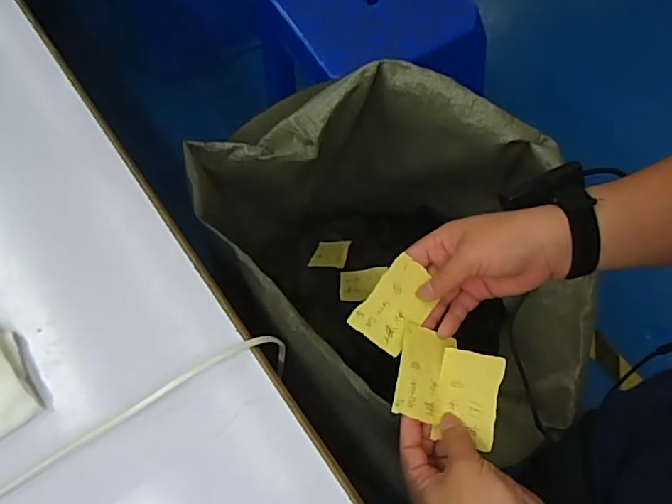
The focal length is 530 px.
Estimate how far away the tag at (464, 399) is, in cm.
42.7
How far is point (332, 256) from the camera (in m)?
0.79
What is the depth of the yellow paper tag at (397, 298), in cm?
44.1
